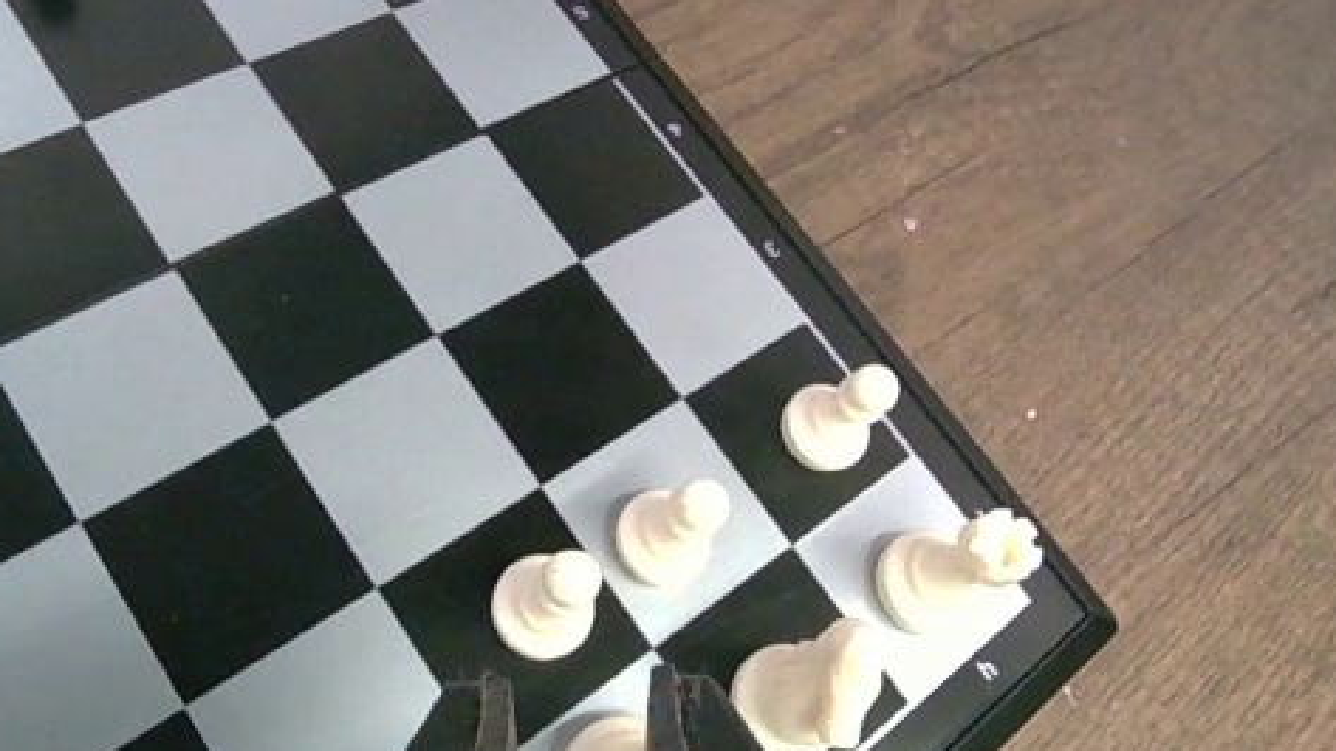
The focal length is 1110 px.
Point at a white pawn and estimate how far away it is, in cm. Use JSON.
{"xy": [831, 419], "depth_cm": 19.1}
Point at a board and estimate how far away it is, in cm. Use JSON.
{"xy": [334, 258], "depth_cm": 19.2}
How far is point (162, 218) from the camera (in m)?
0.19
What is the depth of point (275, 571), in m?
0.17
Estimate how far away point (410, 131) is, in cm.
20.8
